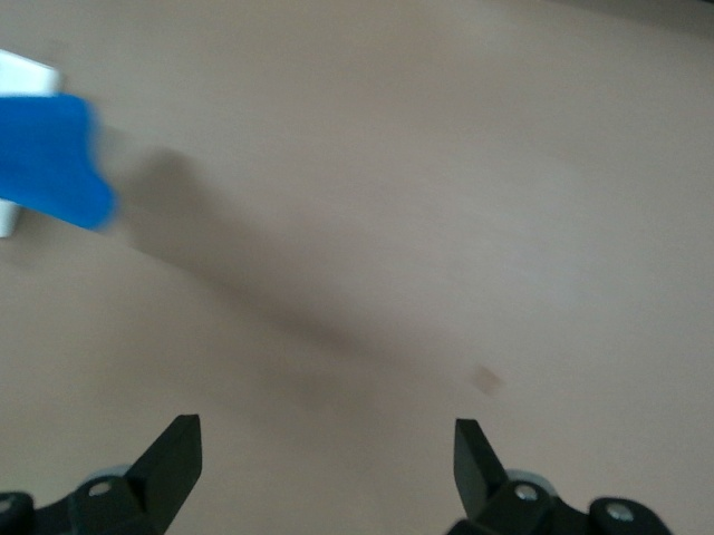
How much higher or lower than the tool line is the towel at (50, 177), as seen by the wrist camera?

0.116 meters up

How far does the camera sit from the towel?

approx. 0.392 meters

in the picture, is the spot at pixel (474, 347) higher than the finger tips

yes

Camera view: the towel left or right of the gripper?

left

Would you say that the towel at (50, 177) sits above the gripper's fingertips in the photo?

yes

